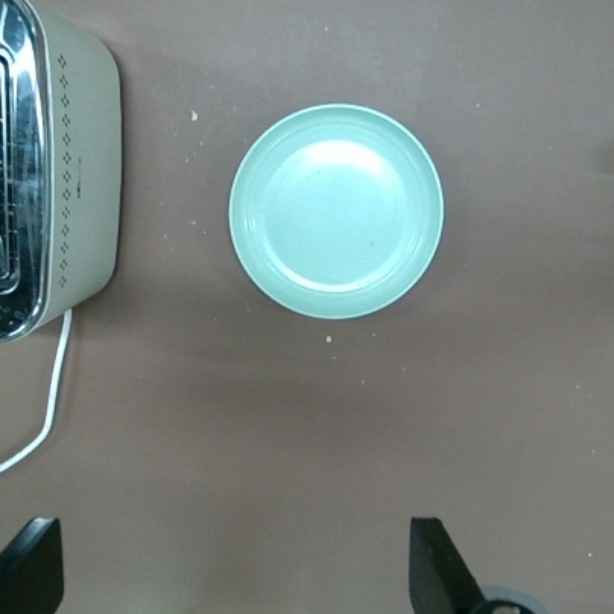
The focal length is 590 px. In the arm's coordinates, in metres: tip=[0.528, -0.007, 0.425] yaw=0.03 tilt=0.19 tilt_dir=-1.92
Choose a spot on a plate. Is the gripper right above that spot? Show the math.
Plate: pixel (336, 195)
Going straight down, the gripper lands at: (295, 257)
Offset right in the picture ~ 0.041 m
Offset up in the picture ~ 0.060 m
Picture right, in the arm's axes = (cos(yaw), sin(yaw)) = (cos(0.03), sin(0.03)) = (1.000, 0.030)
Picture up, in the arm's axes = (-sin(yaw), cos(yaw)) = (-0.030, 1.000)
Move = offset right * picture right + offset up * picture up = 0.041 * (1.000, 0.030) + 0.060 * (-0.030, 1.000) = (0.039, 0.061) m
New position = tip + move = (0.528, -0.007) + (0.039, 0.061) = (0.567, 0.054) m
Length of the move = sqrt(0.039**2 + 0.061**2) = 0.072 m
Lined up (within 0.02 m)? 0.072 >= 0.02, so no
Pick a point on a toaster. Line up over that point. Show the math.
Toaster: pixel (15, 87)
Going straight down, the gripper lands at: (295, 257)
Offset right in the picture ~ -0.175 m
Offset up in the picture ~ 0.145 m
Picture right, in the arm's axes = (cos(yaw), sin(yaw)) = (cos(0.03), sin(0.03)) = (1.000, 0.030)
Picture up, in the arm's axes = (-sin(yaw), cos(yaw)) = (-0.030, 1.000)
Move = offset right * picture right + offset up * picture up = -0.175 * (1.000, 0.030) + 0.145 * (-0.030, 1.000) = (-0.179, 0.140) m
New position = tip + move = (0.528, -0.007) + (-0.179, 0.140) = (0.349, 0.133) m
Length of the move = sqrt((-0.179)**2 + 0.140**2) = 0.227 m
Lined up before moving (within 0.02 m)? 0.227 >= 0.02, so no
